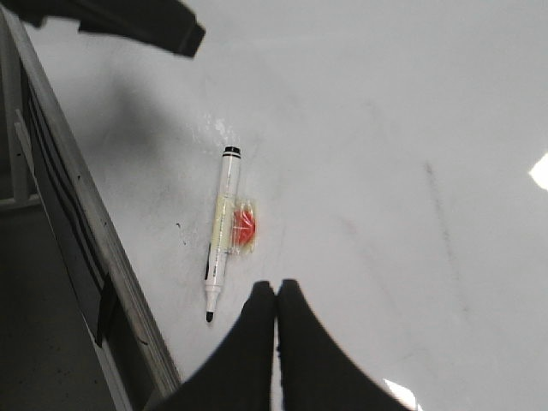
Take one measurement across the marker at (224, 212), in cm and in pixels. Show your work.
Real size ≈ 14.7 cm
Edges: (209, 321), (234, 147)
Size in pixels = √((234 - 209)² + (321 - 147)²) = 176 px
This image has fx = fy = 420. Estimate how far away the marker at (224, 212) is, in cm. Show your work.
Distance from the camera = focal length · real size / size in pixels = 420 · 14.7 / 176 = 35.1 cm
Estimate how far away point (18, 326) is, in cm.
115.1
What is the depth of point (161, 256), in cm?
36.5
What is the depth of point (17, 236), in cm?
129.0
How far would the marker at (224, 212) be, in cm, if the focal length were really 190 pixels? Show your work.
Distance from the camera = focal length · real size / size in pixels = 190 · 14.7 / 176 = 15.9 cm
